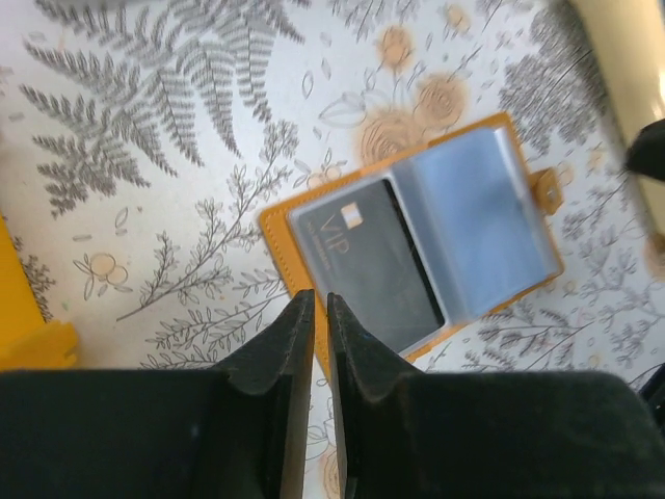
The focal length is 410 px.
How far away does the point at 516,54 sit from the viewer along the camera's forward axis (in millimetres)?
243

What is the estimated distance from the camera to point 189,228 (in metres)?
0.19

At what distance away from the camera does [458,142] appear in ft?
0.71

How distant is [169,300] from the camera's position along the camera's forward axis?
186mm

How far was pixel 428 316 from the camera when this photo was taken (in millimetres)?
217

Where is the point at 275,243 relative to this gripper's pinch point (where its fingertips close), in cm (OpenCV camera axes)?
(-2.2, -2.3, 4.8)

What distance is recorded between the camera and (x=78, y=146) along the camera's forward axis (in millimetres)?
173

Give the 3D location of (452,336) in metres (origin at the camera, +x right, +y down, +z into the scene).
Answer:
(0.073, 0.048, 0.234)

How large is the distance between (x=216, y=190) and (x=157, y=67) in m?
0.06

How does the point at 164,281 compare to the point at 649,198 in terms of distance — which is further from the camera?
the point at 649,198

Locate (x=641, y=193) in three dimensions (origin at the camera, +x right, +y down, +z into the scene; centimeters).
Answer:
(21.8, -4.1, 27.7)

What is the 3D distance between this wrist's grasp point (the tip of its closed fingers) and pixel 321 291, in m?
0.05

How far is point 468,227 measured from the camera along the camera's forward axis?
8.69 inches

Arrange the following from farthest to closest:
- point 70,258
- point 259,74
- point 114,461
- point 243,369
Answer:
point 259,74, point 70,258, point 243,369, point 114,461

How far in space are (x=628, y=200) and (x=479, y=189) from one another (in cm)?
13.3

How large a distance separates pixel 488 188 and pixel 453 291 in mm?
60

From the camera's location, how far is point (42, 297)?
170 millimetres

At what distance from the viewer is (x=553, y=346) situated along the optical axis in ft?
0.84

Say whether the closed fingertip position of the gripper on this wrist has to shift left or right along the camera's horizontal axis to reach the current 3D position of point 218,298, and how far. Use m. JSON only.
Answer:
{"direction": "left", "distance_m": 0.048}

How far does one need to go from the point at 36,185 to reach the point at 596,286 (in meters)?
0.32

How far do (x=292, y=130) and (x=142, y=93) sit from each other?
0.228ft

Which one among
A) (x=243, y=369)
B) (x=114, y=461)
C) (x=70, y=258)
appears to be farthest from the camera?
(x=70, y=258)

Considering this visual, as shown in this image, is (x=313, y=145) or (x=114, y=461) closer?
(x=114, y=461)

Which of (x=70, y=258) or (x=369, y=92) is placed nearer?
(x=70, y=258)

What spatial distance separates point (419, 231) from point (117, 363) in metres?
0.16

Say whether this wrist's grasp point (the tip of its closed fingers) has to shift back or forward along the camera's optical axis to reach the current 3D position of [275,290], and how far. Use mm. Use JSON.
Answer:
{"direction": "forward", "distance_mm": 52}

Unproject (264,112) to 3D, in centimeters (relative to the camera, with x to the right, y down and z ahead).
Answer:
(-2.9, -6.8, 19.8)
